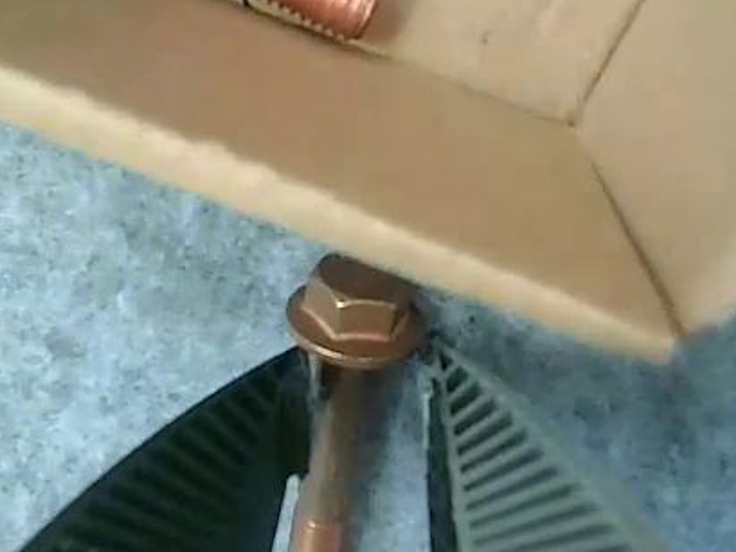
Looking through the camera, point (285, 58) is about 9.2 cm away.
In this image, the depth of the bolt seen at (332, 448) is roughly 12.7 cm.
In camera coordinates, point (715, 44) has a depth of 8.4 cm.
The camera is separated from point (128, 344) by 13.4 cm.
